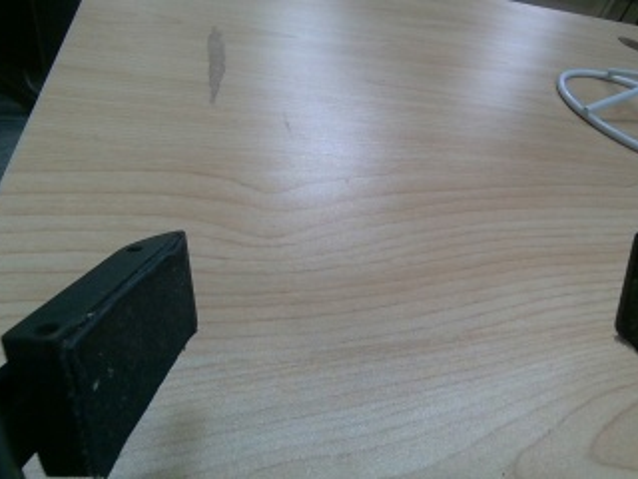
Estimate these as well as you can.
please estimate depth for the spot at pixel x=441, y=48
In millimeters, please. Maybe 329 mm.
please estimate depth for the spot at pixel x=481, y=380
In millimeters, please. Maybe 133 mm.
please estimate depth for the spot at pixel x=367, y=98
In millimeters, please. Maybe 249 mm.
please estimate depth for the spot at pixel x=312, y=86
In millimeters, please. Maybe 246 mm.
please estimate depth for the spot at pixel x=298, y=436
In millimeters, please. Maybe 114 mm.
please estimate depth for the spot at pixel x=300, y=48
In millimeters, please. Maybe 279 mm.
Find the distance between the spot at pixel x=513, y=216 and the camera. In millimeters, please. About 196 mm from the camera.
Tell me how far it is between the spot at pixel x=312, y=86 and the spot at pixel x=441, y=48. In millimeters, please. Estimated: 144 mm.
